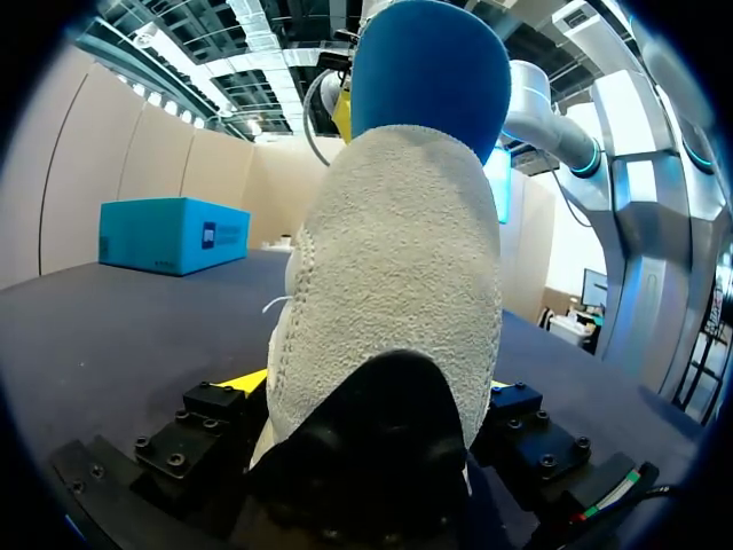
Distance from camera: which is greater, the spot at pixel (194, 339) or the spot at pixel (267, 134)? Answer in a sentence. In terms of distance to the camera, between the spot at pixel (194, 339) and the spot at pixel (267, 134) the larger belongs to the spot at pixel (267, 134).
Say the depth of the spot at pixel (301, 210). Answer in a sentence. The spot at pixel (301, 210) sits 2.27 m from the camera.
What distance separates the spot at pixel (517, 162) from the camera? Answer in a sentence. The camera depth at the spot at pixel (517, 162) is 3.09 m.
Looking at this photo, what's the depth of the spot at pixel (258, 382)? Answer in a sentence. The photo places the spot at pixel (258, 382) at a depth of 0.09 m.
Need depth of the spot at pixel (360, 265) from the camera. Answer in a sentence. From the lens, the spot at pixel (360, 265) is about 0.06 m away.
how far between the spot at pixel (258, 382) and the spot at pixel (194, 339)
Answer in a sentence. The spot at pixel (258, 382) and the spot at pixel (194, 339) are 0.13 m apart.
